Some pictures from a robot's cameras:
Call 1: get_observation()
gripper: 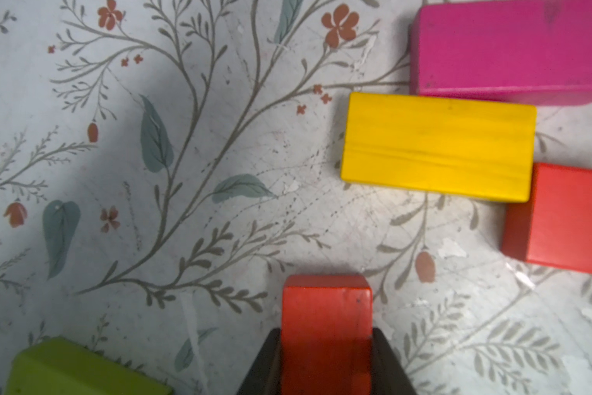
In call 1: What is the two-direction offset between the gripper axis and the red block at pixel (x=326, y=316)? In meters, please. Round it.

0.00 m to the right and 0.02 m up should do it.

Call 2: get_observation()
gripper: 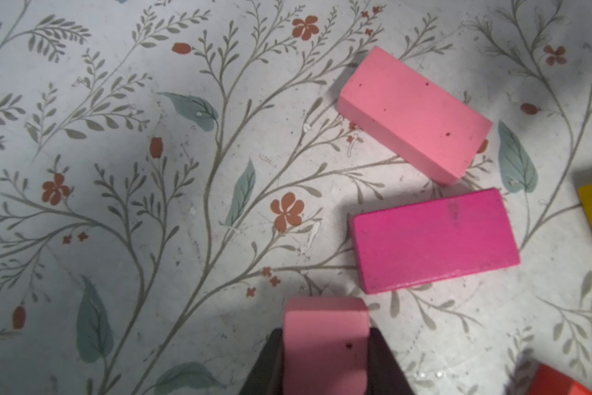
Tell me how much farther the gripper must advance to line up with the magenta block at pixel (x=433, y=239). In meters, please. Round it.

0.02 m along the approach axis.

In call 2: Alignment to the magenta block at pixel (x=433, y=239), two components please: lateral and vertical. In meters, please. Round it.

Move 0.04 m to the right and 0.03 m up to align with the magenta block at pixel (x=433, y=239).

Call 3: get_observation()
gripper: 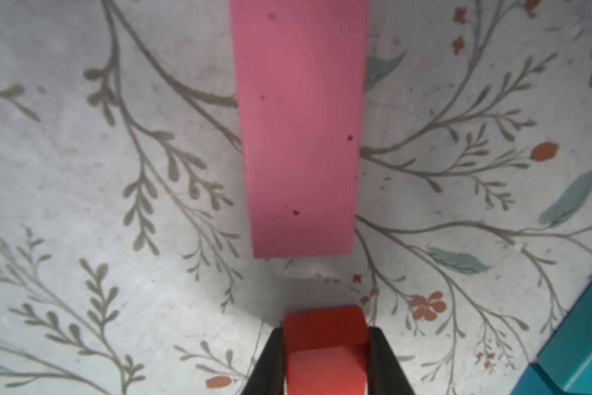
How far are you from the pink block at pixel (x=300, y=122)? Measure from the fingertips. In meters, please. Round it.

Around 0.07 m to the pink block at pixel (x=300, y=122).

